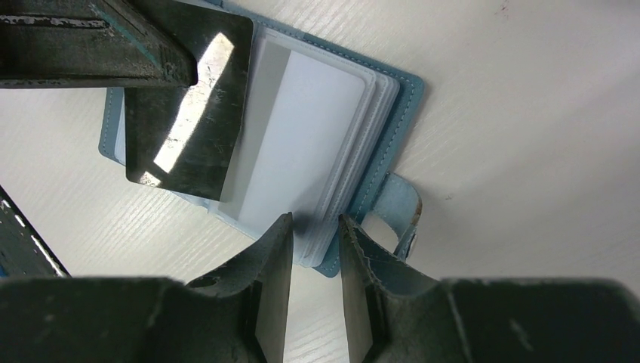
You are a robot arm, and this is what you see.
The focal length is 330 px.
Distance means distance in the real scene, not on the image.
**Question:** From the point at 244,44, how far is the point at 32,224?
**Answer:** about 23.2 centimeters

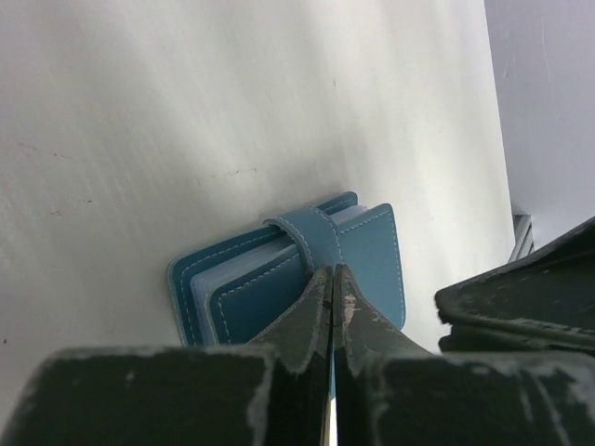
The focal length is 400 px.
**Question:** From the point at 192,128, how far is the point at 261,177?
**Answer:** about 3.3 centimeters

